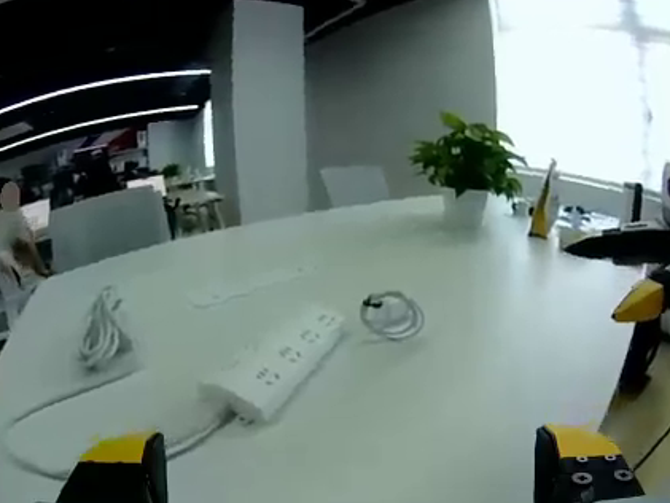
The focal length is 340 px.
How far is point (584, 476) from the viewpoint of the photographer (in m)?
0.06

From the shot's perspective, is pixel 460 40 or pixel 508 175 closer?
pixel 508 175

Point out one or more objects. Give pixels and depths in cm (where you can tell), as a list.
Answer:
- charger (392, 311): 48.4 cm
- potted plant (470, 167): 89.6 cm
- white power strip (274, 363): 34.4 cm
- white table (455, 408): 29.7 cm
- bundled white cord (104, 327)

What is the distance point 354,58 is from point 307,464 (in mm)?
3667

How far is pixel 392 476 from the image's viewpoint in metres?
0.23

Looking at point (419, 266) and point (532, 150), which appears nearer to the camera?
point (419, 266)

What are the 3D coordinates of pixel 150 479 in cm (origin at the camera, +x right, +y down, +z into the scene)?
(-5.6, 6.6, 7.2)

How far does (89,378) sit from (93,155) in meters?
4.96

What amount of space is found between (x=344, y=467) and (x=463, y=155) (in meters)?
0.90

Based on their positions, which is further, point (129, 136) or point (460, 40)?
point (129, 136)

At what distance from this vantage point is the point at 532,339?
399 mm

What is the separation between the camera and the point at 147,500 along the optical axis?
59 millimetres

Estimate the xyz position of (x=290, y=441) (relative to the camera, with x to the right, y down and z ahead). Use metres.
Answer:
(-0.042, 0.171, 0.269)

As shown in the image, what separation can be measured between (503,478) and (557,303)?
0.39 m

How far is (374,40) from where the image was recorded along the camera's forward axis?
2866 mm

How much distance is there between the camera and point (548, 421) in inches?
10.01

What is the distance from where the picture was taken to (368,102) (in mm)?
3152

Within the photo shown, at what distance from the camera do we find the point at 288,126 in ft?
9.57
